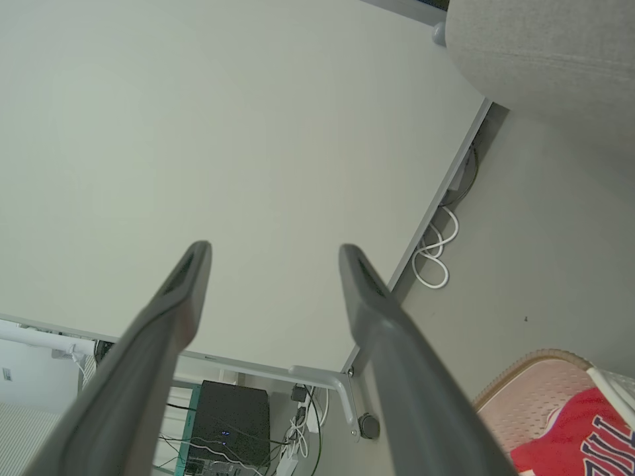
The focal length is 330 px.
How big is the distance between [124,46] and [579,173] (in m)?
0.825

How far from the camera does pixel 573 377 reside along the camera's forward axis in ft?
1.382

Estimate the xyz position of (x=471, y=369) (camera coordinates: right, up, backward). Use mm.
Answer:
(306, -264, -685)

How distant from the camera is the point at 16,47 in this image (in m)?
0.517

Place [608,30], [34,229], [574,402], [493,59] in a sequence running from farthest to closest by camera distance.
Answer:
[34,229]
[574,402]
[493,59]
[608,30]

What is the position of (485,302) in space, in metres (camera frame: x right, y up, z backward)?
(0.335, -0.130, -0.692)

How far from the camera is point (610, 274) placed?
493mm

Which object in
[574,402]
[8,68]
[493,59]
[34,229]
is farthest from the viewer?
[34,229]

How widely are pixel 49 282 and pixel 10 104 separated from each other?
0.451 metres

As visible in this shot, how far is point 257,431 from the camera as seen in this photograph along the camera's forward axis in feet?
6.448

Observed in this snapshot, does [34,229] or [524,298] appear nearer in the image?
[524,298]

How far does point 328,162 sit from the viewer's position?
0.721 meters

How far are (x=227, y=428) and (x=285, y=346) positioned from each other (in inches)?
44.74

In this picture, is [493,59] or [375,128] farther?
[375,128]

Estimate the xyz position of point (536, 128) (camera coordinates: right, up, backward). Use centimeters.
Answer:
(42.5, 21.4, -67.1)

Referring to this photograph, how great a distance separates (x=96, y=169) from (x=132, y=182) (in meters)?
0.080

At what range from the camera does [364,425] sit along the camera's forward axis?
3.046ft

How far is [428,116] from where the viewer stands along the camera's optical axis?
27.79 inches

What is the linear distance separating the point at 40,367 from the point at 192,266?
1.276 metres

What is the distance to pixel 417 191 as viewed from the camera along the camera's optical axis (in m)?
0.787

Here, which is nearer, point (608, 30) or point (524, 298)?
point (608, 30)

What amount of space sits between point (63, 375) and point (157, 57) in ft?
3.416

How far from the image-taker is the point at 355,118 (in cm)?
68.5
